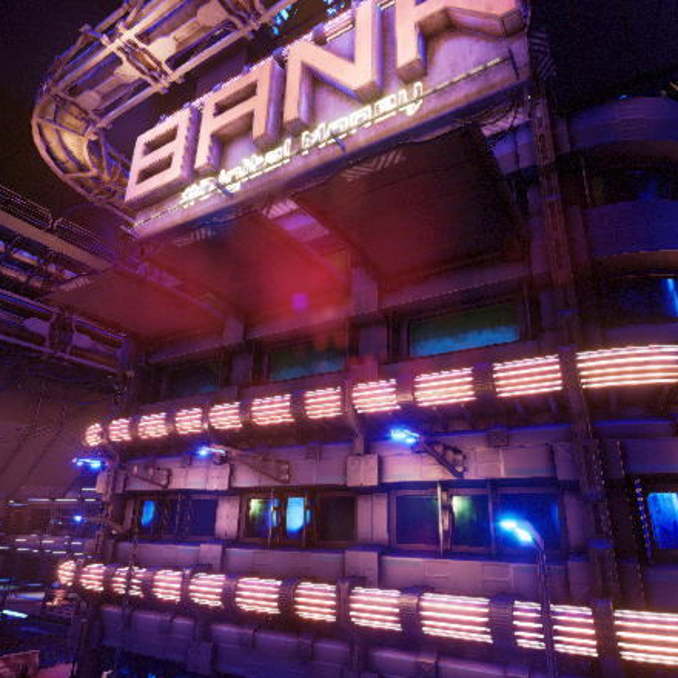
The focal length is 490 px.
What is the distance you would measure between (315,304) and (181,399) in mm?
6088

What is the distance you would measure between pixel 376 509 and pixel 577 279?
7.35 meters

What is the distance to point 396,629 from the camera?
10077mm

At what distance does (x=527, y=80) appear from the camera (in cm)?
1249

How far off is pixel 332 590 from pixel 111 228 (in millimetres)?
68299

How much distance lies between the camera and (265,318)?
1599 cm

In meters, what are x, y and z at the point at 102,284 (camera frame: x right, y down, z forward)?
(-6.98, -1.60, 14.78)

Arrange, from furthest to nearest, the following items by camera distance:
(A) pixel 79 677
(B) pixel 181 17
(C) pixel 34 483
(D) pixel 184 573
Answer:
(C) pixel 34 483
(B) pixel 181 17
(A) pixel 79 677
(D) pixel 184 573

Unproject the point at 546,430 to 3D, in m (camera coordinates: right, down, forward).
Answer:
(4.41, 1.96, 10.33)

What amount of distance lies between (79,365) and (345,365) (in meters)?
19.9

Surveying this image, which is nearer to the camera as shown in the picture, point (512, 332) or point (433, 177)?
point (433, 177)

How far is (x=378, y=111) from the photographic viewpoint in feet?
48.3

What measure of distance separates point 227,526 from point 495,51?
49.9 ft

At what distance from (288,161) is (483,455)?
11067mm

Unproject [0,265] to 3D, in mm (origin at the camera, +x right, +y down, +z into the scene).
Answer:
(-16265, -3490, 24210)

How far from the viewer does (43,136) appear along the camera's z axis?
2534cm

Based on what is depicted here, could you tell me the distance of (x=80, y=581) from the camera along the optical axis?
51.2 feet

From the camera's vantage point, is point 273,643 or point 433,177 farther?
point 273,643

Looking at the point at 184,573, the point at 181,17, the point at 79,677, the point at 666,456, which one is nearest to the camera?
the point at 666,456

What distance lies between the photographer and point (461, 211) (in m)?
11.0

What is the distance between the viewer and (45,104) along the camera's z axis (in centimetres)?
2332

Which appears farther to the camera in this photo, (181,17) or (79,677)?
(181,17)

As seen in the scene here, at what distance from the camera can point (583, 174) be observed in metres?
11.9
